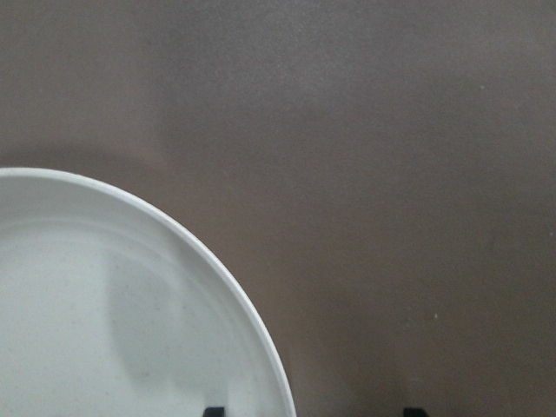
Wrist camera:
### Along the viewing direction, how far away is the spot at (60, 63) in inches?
6.7 inches

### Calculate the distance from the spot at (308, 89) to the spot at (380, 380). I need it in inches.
4.7 inches

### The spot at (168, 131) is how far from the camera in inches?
6.5 inches

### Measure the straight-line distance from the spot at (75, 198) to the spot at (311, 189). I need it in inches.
3.6 inches

